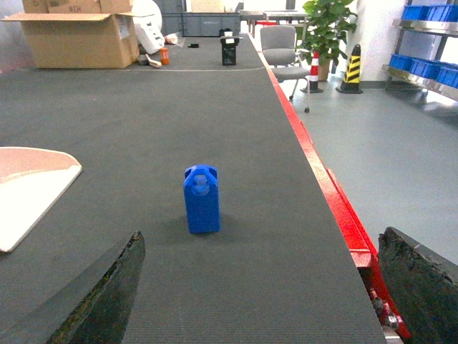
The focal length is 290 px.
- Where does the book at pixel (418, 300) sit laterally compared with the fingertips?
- not visible
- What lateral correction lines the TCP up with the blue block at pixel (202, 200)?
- left 0.055 m
